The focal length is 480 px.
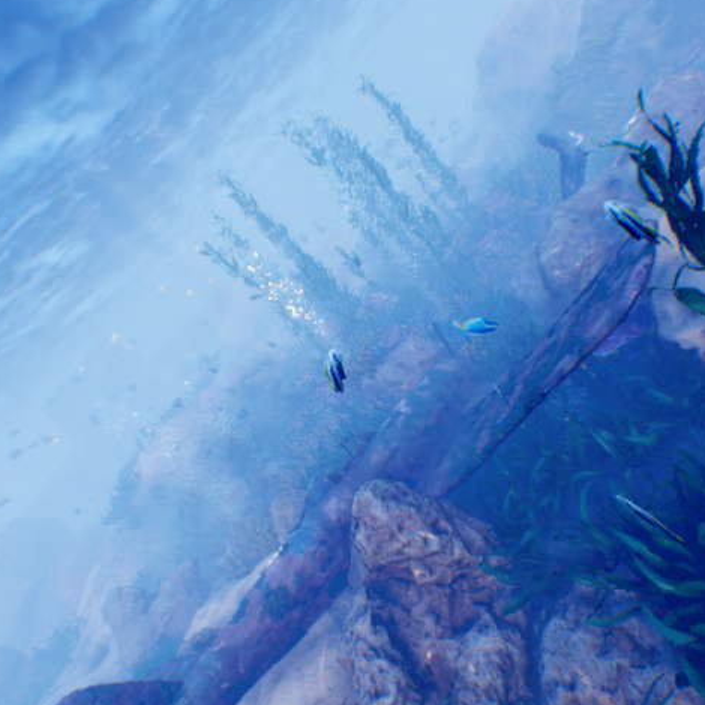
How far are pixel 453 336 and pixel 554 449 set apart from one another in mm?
8332

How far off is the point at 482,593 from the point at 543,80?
77.3 ft

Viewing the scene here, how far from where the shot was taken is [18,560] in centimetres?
2711

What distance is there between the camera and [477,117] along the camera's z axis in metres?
35.7

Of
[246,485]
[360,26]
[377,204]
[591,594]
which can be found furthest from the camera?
[360,26]

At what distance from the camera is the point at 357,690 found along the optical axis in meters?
5.99

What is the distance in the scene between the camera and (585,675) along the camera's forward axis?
16.8ft

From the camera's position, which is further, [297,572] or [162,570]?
[162,570]

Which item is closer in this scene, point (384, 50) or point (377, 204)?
point (377, 204)

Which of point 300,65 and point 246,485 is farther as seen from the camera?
point 300,65

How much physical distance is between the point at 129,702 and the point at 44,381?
51309 millimetres

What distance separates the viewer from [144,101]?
1942cm

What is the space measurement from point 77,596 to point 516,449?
25.2m

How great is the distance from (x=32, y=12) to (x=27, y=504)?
144ft

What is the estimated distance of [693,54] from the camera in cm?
1407

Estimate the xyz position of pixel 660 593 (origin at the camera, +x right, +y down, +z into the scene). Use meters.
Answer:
(3.21, 2.52, 4.76)

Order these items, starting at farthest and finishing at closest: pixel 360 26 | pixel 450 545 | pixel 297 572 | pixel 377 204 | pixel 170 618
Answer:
pixel 360 26 > pixel 377 204 > pixel 170 618 > pixel 297 572 > pixel 450 545

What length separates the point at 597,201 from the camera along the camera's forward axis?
10.6m

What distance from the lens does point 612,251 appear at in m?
9.70

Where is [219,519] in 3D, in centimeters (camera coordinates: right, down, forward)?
(-508, 648, 1784)

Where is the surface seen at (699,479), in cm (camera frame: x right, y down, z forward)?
(434, 161, 586)

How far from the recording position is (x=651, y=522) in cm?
337

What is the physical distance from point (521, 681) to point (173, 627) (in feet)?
37.4
